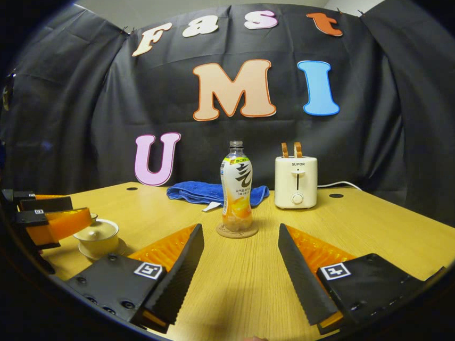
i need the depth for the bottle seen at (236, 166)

roughly 32.1 cm

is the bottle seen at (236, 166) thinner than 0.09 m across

yes

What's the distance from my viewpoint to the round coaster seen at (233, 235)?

roughly 32.3 cm

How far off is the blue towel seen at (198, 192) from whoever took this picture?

roughly 59.1 cm

